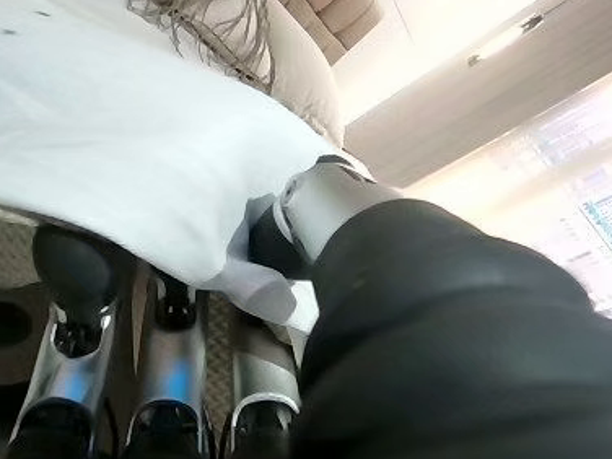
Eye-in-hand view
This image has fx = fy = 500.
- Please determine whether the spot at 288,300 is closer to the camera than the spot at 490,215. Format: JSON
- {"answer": true}
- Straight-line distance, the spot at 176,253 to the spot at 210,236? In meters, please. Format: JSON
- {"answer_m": 0.009}
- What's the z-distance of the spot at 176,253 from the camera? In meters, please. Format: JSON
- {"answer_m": 0.094}
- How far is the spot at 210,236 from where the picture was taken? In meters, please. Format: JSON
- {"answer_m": 0.101}
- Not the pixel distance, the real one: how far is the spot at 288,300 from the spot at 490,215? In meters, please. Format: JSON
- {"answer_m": 2.228}
